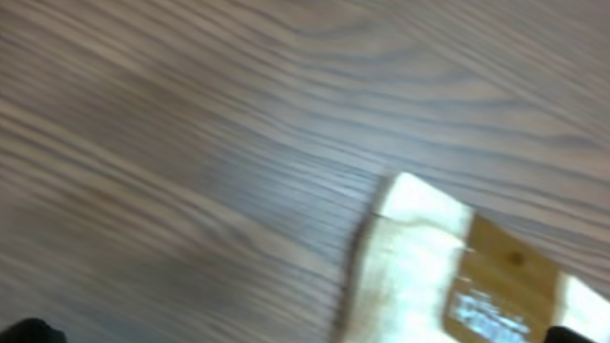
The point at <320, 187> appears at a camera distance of 0.257 m.
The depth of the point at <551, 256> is 0.275 m.
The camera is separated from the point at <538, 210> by 0.274 m.
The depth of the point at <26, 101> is 0.237 m.
